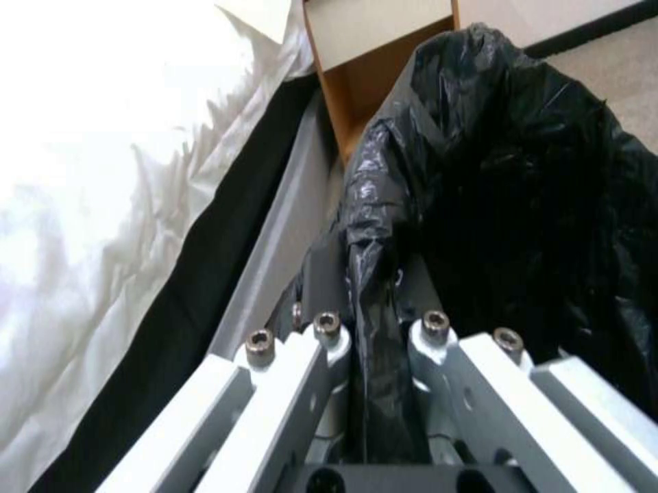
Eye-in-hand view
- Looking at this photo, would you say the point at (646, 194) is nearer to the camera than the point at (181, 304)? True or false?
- True.
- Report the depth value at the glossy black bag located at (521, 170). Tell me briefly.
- Depth: 6.4 in.
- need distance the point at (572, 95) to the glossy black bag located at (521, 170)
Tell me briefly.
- Straight line: 1.3 in.
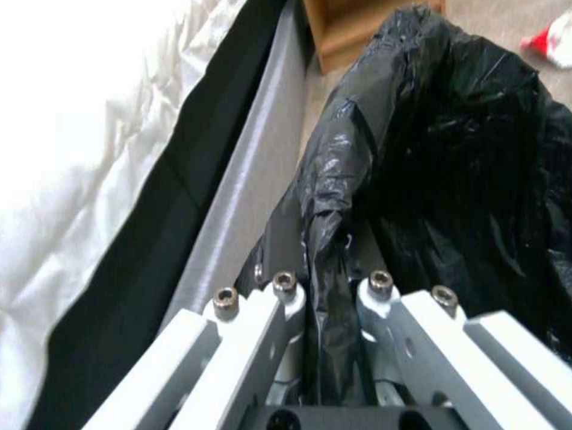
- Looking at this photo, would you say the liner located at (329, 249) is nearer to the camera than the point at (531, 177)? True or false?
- True.
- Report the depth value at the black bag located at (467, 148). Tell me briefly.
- Depth: 6.5 in.
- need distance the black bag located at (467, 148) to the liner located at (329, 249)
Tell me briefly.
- Straight line: 4.6 in.
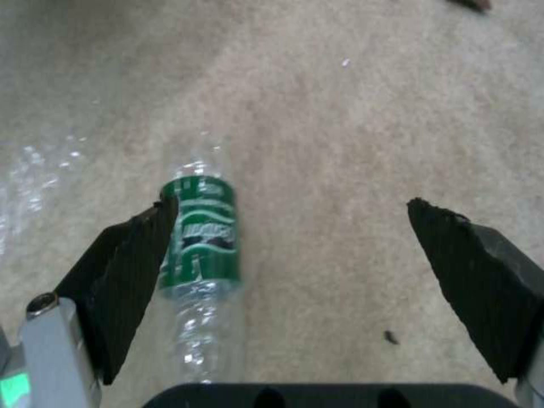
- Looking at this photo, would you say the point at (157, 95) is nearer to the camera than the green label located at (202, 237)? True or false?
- False.
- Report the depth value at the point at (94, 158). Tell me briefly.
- Depth: 9.9 in.
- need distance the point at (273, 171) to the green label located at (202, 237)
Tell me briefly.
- Straight line: 4.3 in.
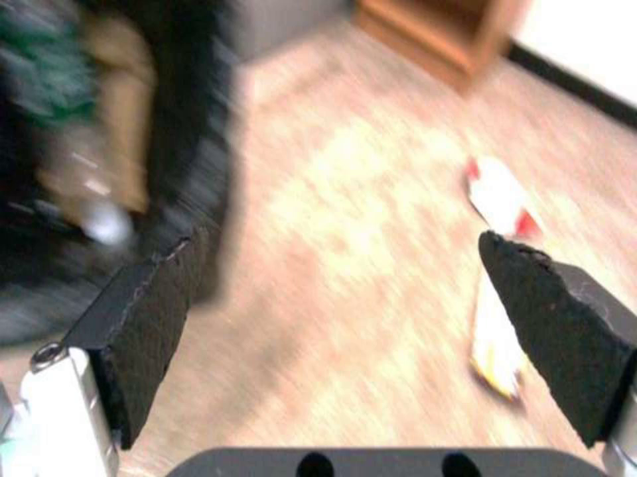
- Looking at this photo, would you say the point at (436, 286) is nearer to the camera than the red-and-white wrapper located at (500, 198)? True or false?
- True.
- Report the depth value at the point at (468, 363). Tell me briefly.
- Depth: 19.4 in.
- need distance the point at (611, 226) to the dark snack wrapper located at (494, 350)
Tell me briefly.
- Straight line: 18.3 in.
